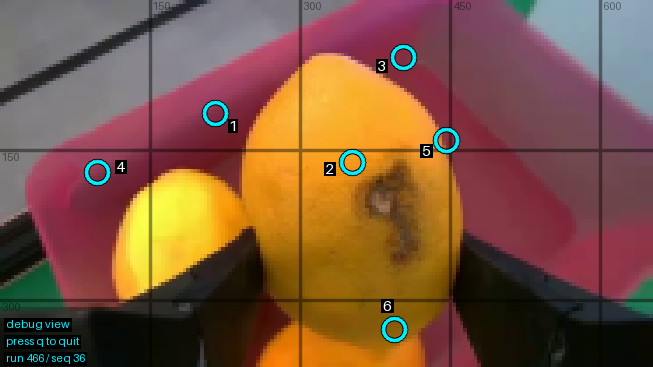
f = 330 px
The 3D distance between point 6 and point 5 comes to 6.5 inches.
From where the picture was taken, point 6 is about 3.5 inches away.
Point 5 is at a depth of 8.8 inches.
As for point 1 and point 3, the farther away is point 3.
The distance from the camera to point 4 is 6.3 inches.
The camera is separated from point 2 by 3.2 inches.
